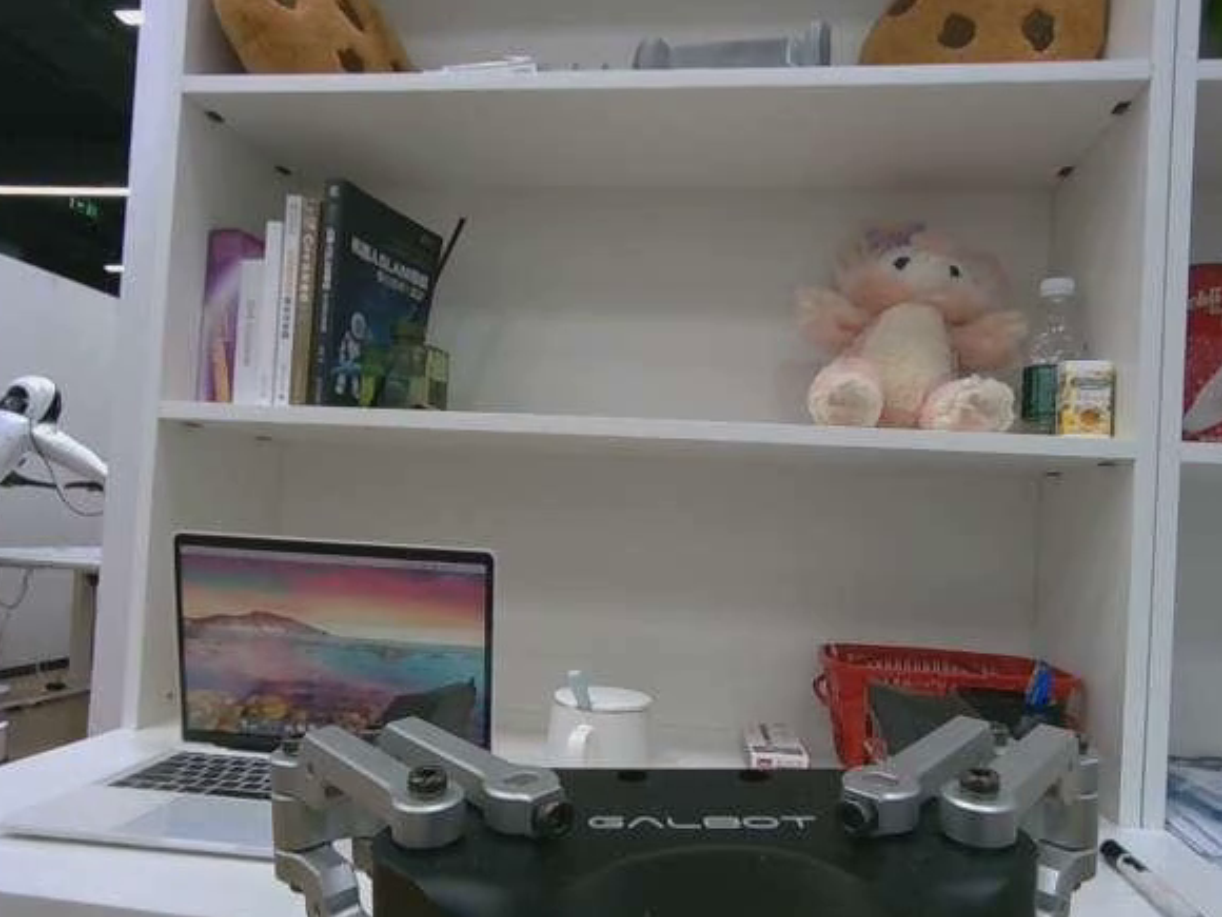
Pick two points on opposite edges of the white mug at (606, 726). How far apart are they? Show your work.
Physical span ~ 8.0 cm
Edge pixels: (550, 726), (647, 726)
Apparent span = 647 - 550 = 97 px
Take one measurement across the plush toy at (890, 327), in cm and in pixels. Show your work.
Physical span ~ 23.0 cm
Edge pixels: (801, 327), (1025, 327)
Apparent span = 1025 - 801 = 224 px
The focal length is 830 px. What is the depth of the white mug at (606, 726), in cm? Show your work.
Distance from the camera = focal length * physical span / apparent span = 830 * 8.0 / 97 = 68.5 cm
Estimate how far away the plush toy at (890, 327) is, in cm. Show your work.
Distance from the camera = focal length * physical span / apparent span = 830 * 23.0 / 224 = 85.2 cm
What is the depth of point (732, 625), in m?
1.01
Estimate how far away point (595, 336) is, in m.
1.04
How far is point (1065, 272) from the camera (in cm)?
91.7
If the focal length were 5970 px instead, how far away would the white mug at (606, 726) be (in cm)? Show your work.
Distance from the camera = focal length * physical span / apparent span = 5970 * 8.0 / 97 = 492.4 cm
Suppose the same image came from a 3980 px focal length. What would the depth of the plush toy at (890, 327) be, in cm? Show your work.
Distance from the camera = focal length * physical span / apparent span = 3980 * 23.0 / 224 = 408.7 cm
